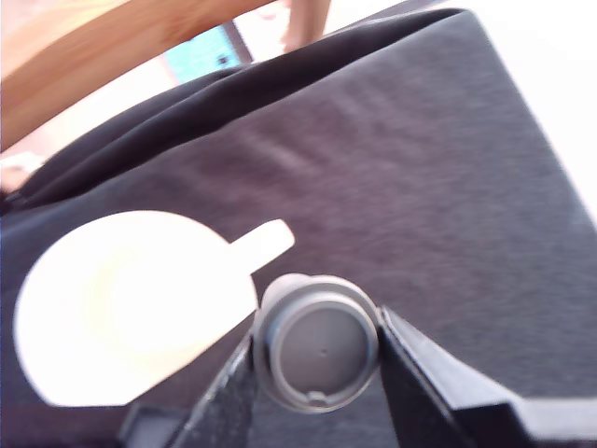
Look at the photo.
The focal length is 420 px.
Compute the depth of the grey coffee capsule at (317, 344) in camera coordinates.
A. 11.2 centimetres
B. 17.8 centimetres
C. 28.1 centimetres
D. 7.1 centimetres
A.
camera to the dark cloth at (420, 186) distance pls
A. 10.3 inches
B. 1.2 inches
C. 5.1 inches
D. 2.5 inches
A.
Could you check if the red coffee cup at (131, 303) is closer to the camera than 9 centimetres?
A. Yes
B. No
B.
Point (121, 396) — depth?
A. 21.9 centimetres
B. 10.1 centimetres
A.
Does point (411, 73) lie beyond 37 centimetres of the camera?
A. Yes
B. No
B.
